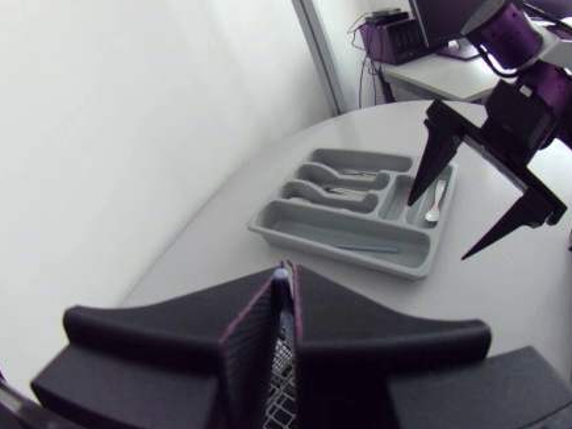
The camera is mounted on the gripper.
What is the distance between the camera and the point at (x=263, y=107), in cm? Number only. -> 101.3
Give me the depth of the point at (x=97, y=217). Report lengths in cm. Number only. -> 60.8
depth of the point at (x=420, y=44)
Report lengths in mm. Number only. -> 1118
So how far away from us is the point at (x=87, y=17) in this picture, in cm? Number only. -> 47.2
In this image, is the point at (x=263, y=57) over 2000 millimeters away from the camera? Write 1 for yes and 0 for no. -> 0
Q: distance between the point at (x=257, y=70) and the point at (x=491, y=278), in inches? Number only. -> 37.2
